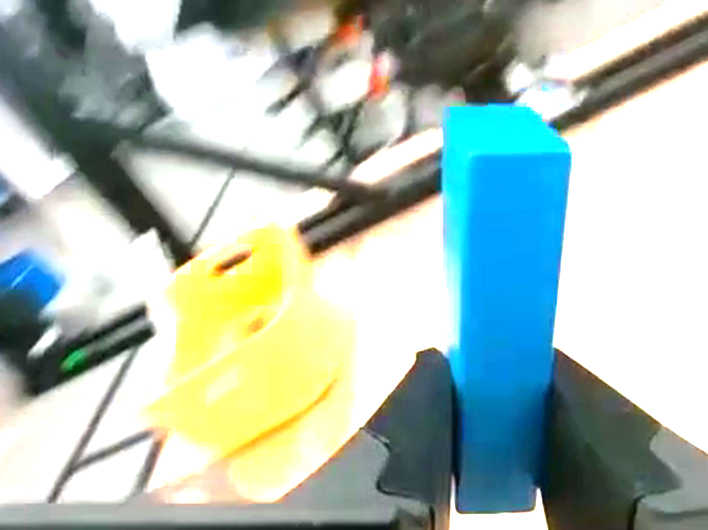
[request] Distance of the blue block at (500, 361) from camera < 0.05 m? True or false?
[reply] false
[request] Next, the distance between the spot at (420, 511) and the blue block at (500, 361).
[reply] around 0.034 m
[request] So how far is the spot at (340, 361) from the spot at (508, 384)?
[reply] around 0.395 m
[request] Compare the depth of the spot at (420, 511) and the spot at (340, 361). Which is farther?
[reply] the spot at (340, 361)
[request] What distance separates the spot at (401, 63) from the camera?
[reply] around 0.541 m
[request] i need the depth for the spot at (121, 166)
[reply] around 0.608 m
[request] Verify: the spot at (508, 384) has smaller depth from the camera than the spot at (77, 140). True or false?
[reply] true
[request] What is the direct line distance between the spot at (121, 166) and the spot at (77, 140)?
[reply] around 0.043 m
